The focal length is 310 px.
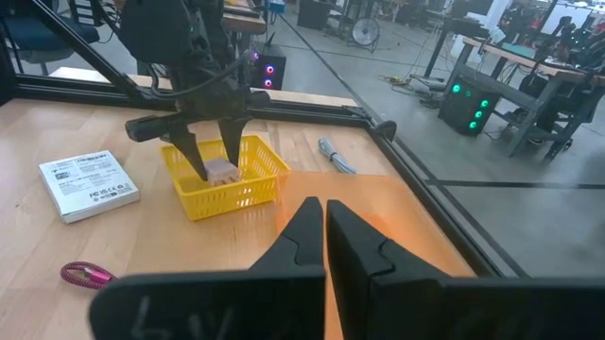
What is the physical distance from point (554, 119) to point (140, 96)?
3900mm

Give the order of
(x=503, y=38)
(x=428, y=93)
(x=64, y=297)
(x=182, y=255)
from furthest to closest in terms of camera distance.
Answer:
(x=428, y=93) > (x=503, y=38) > (x=182, y=255) > (x=64, y=297)

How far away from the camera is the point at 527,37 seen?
324.5cm

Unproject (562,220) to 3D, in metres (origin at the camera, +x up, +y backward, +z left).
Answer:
(-0.381, -2.251, -1.940)

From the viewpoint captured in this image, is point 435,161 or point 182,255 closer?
point 182,255

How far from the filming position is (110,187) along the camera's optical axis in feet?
1.292

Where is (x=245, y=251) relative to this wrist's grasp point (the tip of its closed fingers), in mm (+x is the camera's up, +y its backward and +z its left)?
(-81, -259, 77)

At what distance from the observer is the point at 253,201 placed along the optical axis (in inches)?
16.76

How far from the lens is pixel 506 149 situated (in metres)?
3.197

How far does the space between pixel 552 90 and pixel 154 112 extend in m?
3.523

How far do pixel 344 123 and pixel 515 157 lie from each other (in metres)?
3.122

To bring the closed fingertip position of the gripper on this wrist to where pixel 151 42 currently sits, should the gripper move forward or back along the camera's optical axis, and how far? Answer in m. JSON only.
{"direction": "forward", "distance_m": 0.177}

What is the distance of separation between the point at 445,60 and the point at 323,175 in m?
4.793

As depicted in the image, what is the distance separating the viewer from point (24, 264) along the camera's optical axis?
30.1 centimetres

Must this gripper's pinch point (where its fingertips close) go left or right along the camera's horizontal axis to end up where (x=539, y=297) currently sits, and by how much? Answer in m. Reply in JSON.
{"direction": "right", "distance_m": 0.019}

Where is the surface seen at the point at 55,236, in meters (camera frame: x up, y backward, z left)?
(-0.074, -0.334, 0.270)

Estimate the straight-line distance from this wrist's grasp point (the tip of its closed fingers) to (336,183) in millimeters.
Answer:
330

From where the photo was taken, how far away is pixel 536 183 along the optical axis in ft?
8.780

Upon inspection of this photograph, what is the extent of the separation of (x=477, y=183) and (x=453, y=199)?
0.439 m

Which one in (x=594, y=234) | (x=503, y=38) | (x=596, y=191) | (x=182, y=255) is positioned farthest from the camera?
(x=503, y=38)

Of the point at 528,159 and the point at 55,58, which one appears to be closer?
the point at 55,58

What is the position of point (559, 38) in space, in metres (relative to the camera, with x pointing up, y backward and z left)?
(1.326, -3.080, -2.614)

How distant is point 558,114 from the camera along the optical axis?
10.254 feet

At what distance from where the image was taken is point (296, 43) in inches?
200.78

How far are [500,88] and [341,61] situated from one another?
2.402 m

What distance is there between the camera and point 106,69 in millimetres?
564

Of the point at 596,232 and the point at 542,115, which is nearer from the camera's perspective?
the point at 596,232
